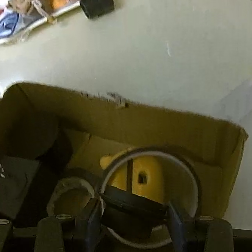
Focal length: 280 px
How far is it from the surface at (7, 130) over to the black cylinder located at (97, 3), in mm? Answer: 260mm
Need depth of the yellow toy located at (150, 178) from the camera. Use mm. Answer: 227mm
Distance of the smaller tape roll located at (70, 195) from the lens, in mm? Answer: 272mm
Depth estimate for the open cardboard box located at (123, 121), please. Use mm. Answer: 261mm
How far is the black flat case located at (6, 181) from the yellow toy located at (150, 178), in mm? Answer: 124mm
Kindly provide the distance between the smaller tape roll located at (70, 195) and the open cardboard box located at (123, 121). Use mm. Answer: 90mm
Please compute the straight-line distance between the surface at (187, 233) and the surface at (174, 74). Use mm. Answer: 275mm
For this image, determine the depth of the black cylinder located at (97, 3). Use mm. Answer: 429mm
